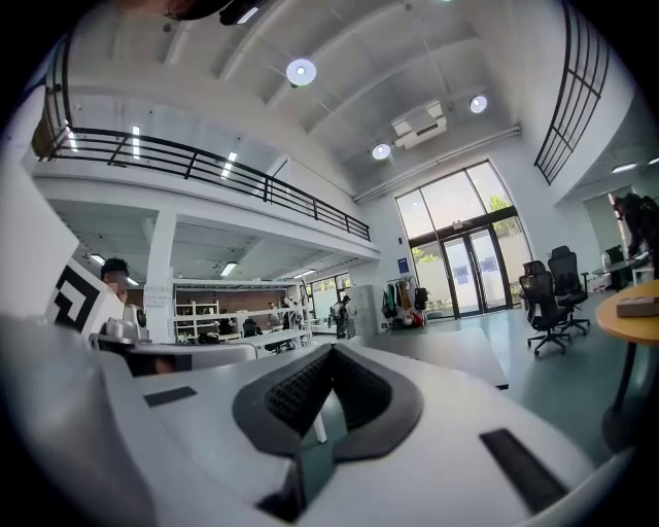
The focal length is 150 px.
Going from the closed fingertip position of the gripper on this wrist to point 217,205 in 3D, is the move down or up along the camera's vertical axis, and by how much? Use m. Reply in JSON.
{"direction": "up", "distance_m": 0.926}

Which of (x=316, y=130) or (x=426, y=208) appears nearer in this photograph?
(x=316, y=130)

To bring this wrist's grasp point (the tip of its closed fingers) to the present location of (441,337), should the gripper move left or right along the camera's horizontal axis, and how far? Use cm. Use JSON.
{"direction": "right", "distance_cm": 88.2}

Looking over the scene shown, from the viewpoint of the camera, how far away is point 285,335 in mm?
2371

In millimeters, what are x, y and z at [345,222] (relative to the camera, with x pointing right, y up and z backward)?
(374, 1353, -4734)

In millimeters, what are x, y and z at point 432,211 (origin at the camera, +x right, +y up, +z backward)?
(3313, 1825, -4512)

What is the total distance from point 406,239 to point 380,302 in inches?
90.61

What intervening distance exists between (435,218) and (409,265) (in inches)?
70.36

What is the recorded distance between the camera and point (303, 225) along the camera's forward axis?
117.72 inches

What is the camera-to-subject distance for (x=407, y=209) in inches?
200.45

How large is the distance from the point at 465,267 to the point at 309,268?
521.8 cm

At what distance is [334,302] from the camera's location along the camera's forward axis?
22.258 ft

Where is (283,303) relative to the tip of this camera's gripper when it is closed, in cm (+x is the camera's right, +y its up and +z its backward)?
(-86.1, -59.3, -249.6)

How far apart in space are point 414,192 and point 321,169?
3356mm

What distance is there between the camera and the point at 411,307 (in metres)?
4.269

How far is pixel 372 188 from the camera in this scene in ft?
17.085

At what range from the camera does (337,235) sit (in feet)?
12.183

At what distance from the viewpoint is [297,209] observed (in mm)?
3567

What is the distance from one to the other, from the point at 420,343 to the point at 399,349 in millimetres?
187

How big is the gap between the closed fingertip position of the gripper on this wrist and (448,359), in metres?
1.009

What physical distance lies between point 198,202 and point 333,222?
3292 mm

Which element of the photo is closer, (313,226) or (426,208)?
(313,226)

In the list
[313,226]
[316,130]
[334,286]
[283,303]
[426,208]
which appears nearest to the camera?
[283,303]

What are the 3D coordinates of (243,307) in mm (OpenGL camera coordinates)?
(-4094, -1872, -6384)

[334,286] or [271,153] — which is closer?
[271,153]

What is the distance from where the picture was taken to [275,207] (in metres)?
2.533

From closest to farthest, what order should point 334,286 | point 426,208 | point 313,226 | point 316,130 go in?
point 313,226 → point 316,130 → point 426,208 → point 334,286
